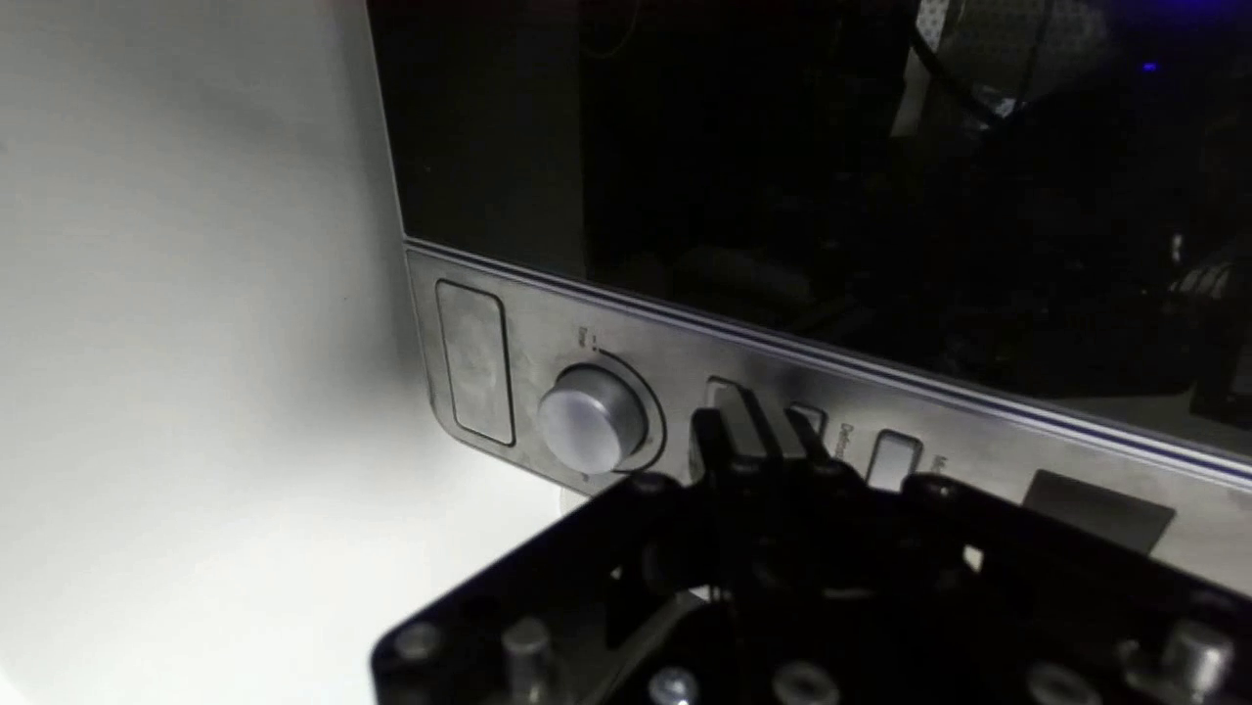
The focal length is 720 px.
Of left or right, which half of the picture lacks the small button located at column 897, row 448?
left

If I stand where the camera is, which way do I move my hand to go from the round knob located at column 593, row 422 to the small button located at column 897, row 448, left or right?
right

